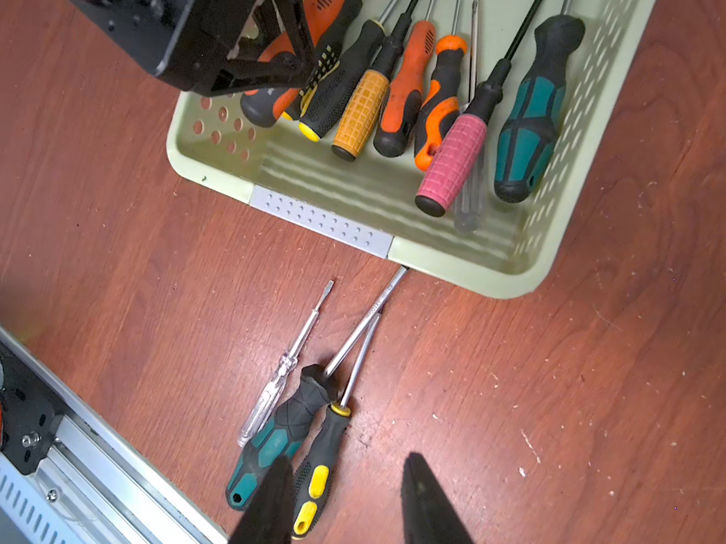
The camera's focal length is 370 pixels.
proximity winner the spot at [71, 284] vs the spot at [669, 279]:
The spot at [669, 279].
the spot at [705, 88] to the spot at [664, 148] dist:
0.04m.
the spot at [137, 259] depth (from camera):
0.32m.
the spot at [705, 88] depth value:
0.22m.
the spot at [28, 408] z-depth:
0.33m.
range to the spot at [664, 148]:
0.22m.
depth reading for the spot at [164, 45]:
0.12m.
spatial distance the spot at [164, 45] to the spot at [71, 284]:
0.32m.
